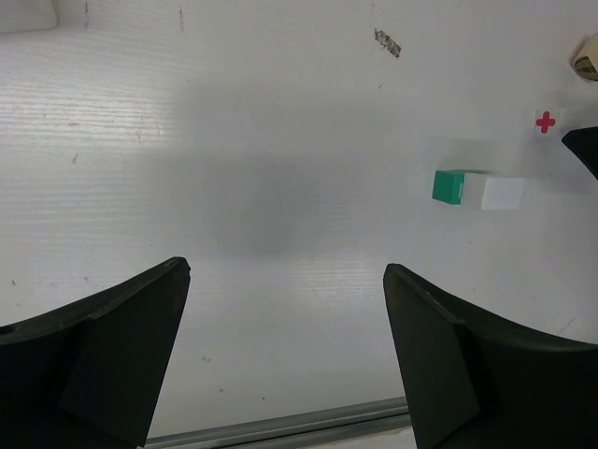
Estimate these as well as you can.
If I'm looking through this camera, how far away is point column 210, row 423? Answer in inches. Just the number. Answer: 14.7
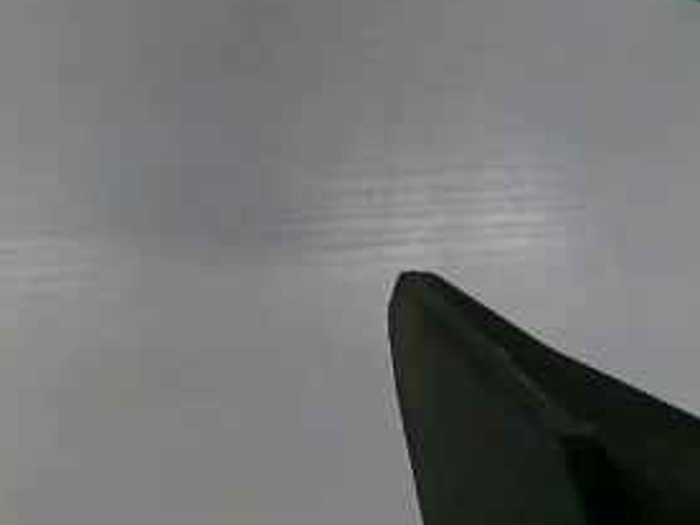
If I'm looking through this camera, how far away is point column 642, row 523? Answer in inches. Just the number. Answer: 2.9
